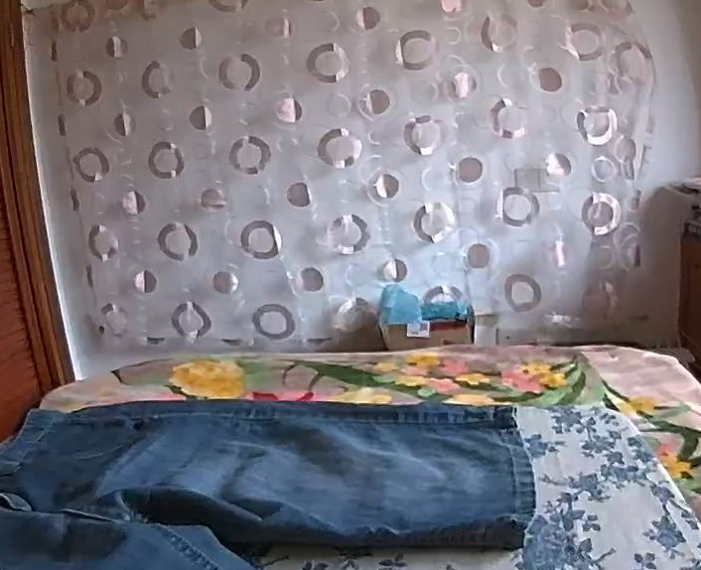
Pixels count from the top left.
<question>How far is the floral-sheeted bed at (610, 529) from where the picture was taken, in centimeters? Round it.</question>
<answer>Maybe 33 cm.</answer>
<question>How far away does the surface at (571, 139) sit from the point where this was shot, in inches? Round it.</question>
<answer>Approximately 79 in.</answer>
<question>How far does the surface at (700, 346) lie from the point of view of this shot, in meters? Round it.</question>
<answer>The depth is 2.00 m.</answer>
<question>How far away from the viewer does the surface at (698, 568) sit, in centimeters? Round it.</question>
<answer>About 28 cm.</answer>
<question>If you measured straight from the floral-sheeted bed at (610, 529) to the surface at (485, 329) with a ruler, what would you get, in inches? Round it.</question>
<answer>The distance is about 71 in.</answer>
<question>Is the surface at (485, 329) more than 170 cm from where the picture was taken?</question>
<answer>Yes.</answer>
